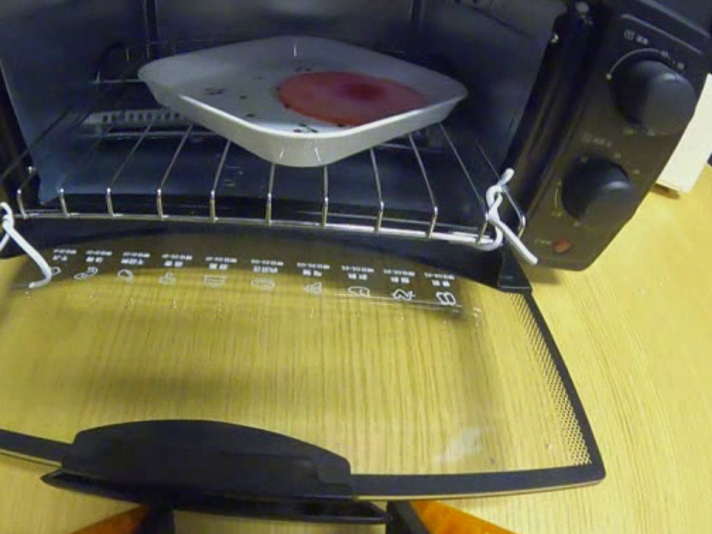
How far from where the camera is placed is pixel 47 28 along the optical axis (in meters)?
0.166

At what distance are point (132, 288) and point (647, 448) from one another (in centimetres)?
29.3

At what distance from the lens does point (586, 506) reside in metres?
0.169

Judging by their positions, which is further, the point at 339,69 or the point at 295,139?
the point at 339,69

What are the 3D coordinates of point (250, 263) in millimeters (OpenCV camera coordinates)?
(-55, -3, 240)

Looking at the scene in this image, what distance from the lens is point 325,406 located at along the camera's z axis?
190mm

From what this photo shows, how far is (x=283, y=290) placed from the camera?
23.1 centimetres

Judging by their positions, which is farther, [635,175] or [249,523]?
[635,175]

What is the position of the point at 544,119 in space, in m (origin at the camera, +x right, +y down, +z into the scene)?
(0.083, -0.074, 0.181)

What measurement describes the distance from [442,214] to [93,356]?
0.187 metres

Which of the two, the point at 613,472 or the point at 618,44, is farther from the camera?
the point at 613,472

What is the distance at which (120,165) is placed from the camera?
23.2 cm

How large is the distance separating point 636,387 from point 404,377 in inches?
5.62

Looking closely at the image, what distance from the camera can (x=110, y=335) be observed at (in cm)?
19.7

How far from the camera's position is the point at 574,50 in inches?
5.94

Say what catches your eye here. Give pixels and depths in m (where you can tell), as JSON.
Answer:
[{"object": "white square plate", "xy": [228, 93], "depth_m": 0.211}, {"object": "black toaster oven", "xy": [609, 143], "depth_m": 0.180}, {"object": "wire rack", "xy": [157, 178]}]

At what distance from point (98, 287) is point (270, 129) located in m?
0.132

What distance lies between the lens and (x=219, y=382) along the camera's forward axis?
19.0 centimetres
